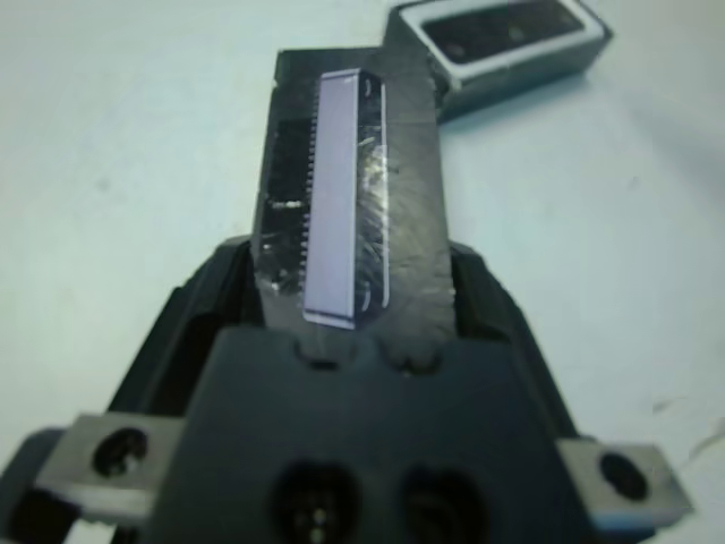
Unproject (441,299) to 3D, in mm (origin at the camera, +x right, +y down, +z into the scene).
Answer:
(25, 7, 87)

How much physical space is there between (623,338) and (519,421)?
4.40 inches

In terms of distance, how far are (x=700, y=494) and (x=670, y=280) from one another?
0.266 ft

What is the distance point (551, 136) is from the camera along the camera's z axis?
0.512 feet

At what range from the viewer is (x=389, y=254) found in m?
0.090

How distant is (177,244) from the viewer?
0.376 feet

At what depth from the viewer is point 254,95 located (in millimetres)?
141

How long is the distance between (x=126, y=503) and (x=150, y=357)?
3.0 cm

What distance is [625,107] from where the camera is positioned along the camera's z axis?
17.2 cm

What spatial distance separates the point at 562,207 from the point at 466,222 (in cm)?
4.6

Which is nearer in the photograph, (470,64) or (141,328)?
(141,328)

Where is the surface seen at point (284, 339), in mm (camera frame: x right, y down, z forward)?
(-10, 11, 56)

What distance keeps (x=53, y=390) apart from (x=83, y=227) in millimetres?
53

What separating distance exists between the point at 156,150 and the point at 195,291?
0.076 metres

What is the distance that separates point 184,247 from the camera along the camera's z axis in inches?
4.51

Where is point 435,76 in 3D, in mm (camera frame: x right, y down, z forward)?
(36, -79, 134)

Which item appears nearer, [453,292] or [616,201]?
[453,292]

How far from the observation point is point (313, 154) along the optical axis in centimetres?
10.2

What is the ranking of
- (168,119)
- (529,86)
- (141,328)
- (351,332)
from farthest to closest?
(529,86)
(168,119)
(141,328)
(351,332)

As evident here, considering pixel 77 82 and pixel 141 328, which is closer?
pixel 141 328

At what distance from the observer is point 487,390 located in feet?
0.169

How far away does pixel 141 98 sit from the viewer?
134 mm

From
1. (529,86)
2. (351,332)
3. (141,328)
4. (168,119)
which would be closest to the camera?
(351,332)
